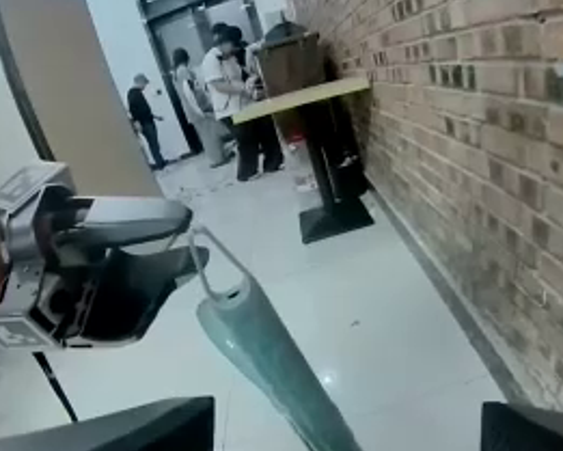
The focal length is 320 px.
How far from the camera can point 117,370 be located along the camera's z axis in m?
1.261

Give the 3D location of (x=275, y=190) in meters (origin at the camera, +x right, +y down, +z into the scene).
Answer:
(-0.054, -0.273, 2.603)

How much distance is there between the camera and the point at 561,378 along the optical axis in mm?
404

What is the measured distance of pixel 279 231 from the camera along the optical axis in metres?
1.906

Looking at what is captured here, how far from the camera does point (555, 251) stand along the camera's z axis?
0.389 m

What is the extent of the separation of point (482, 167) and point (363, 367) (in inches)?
25.53

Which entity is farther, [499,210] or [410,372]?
[410,372]

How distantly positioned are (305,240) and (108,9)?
5912mm

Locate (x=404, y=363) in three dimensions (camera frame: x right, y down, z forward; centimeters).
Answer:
(34.5, 40.0, 84.2)

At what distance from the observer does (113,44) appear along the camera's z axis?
5159 millimetres

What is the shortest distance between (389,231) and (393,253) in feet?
0.636

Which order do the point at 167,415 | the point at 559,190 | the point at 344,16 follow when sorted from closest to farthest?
the point at 167,415
the point at 559,190
the point at 344,16

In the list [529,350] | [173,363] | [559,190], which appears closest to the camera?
[559,190]

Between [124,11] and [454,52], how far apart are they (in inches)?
249.12

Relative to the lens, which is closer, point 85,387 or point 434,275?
point 434,275

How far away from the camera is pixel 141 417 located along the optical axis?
6.5 cm

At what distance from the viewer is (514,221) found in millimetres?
490

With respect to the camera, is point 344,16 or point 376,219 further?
point 376,219

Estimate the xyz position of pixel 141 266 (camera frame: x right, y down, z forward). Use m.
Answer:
(-0.108, 0.030, 0.248)

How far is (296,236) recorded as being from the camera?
70.03 inches

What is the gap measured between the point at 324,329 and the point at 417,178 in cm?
60.5

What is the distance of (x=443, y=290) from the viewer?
98.2cm

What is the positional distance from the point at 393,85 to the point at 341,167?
958mm
